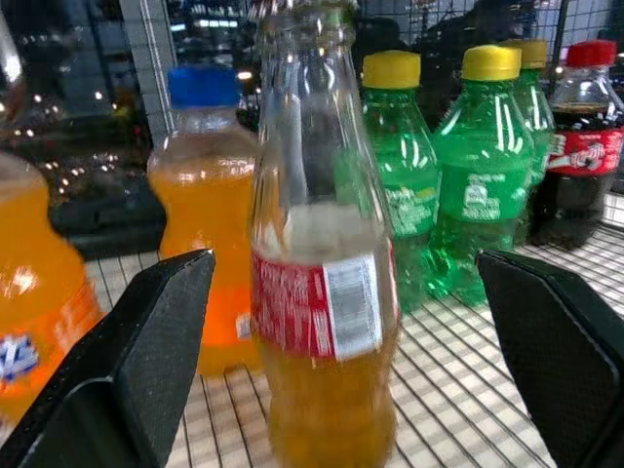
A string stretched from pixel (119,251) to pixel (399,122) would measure twenty-nine centimetres.
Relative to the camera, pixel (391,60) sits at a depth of twenty-one centimetres.
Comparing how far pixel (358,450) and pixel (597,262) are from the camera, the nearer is pixel (358,450).
